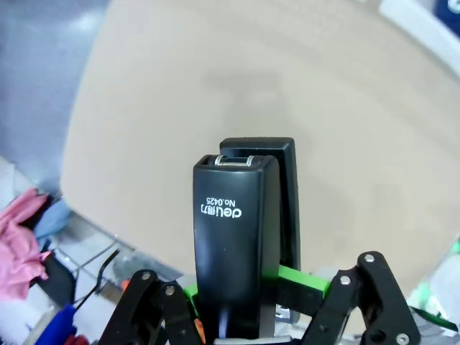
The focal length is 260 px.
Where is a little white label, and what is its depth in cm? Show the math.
Position in the image: (219, 208)
Edge pixels: (200, 205), (240, 209)
Size in pixels = sqrt((240 - 200)^2 + (209 - 205)^2) = 40 px
Actual size ≈ 1.4 cm
Depth = focal length * actual size / size in pixels = 260 * 1.4 / 40 = 9.1 cm
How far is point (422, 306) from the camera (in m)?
0.47
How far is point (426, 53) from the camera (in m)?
0.23
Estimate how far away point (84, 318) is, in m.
1.63
